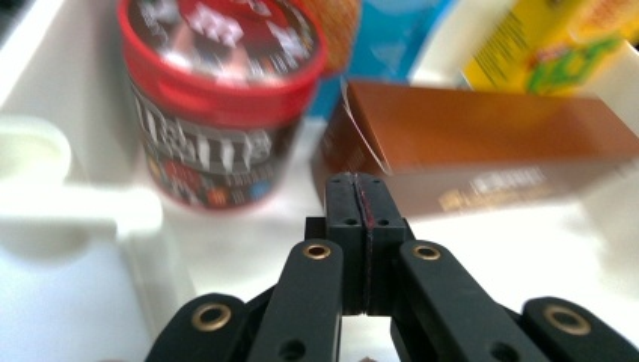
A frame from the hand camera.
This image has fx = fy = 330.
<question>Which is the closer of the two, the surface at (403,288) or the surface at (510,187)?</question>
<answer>The surface at (403,288)</answer>
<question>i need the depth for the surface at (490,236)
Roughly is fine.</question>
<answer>~7 in</answer>
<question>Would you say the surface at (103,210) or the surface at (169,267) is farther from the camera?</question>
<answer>The surface at (169,267)</answer>
